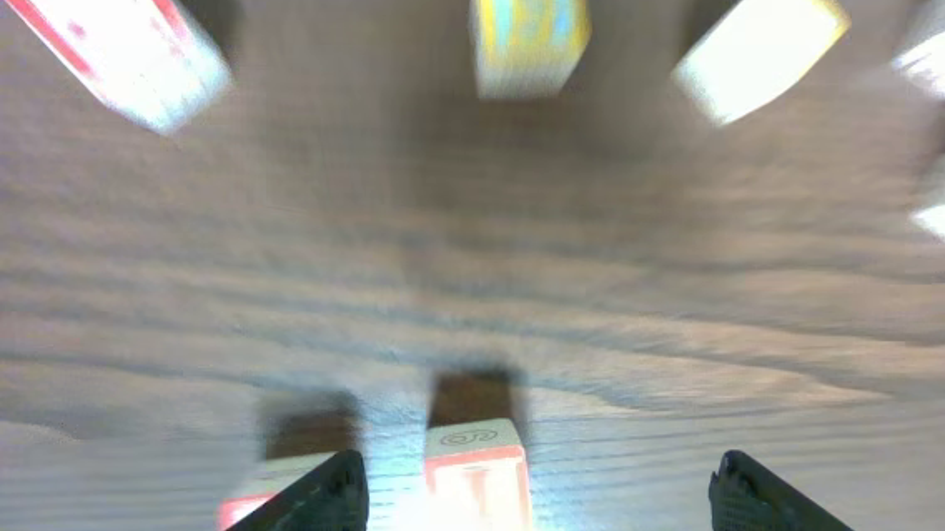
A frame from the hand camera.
the block at (123, 35) lateral displacement from the gripper axis ... Left: 108 millimetres.
the block at (123, 35) vertical alignment error from the tool axis, hand camera ... Up: 71 millimetres.
